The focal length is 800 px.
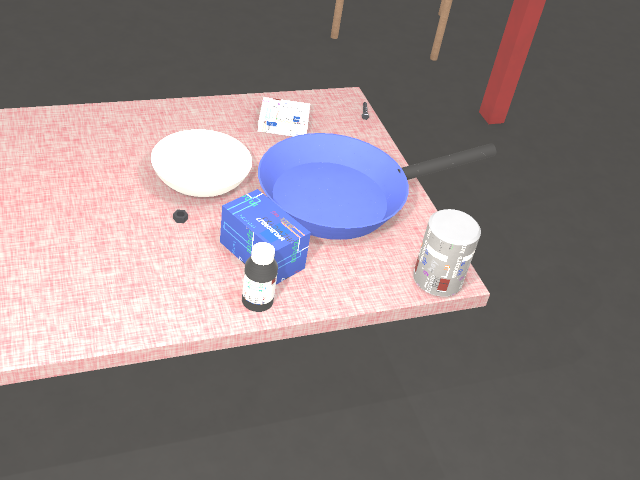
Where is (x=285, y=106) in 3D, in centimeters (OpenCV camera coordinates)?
(-6.2, -23.8, 142.0)

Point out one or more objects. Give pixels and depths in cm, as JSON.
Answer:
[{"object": "bottle", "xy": [260, 278], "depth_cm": 104.1}, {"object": "bowl", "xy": [201, 162], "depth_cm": 130.4}]

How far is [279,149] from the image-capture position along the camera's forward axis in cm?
130.4

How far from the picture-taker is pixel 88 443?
5.248 feet

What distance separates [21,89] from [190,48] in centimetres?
60.5

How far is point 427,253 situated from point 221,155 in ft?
1.309

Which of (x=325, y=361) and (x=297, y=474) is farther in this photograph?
(x=325, y=361)

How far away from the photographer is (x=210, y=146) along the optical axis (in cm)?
131.1

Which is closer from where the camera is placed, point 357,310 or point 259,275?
point 259,275

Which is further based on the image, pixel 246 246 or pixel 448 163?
pixel 448 163

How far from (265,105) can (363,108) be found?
19.1 centimetres

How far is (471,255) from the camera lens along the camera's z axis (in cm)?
111.1

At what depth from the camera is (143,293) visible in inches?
42.61

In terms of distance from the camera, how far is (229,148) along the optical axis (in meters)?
1.305

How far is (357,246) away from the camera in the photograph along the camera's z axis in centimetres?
121.0

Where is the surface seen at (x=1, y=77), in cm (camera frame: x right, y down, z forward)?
(-100.2, -51.1, 250.5)

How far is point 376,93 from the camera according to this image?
273.1cm

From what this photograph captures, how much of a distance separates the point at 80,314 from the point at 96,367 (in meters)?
0.077
